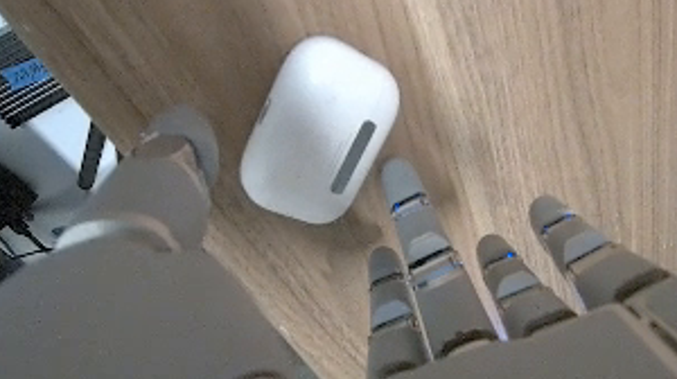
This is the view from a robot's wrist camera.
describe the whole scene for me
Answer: The view looks down past a robot hand's thumb and four fingers at a wood-grain surface. A smooth white case with rounded corners and a dark grey strip lies in front of the fingers. At the left edge, past the surface, there are some black items, cables and a piece of blue tape with writing on it.
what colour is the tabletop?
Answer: It's a light brown wood colour.
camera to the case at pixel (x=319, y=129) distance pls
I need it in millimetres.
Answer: ~167 millimeters
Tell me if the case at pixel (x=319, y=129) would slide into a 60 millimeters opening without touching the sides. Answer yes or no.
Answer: yes
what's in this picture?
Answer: A grey robot hand is reaching toward a small rounded case on a wood-grain surface.
